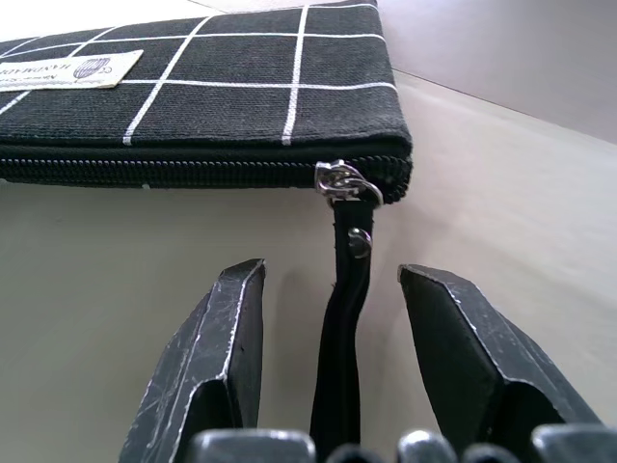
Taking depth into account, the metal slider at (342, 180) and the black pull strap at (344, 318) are thirty-three millimetres apart.
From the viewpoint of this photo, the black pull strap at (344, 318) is ninety millimetres away.
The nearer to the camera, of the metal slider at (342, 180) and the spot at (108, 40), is the metal slider at (342, 180).
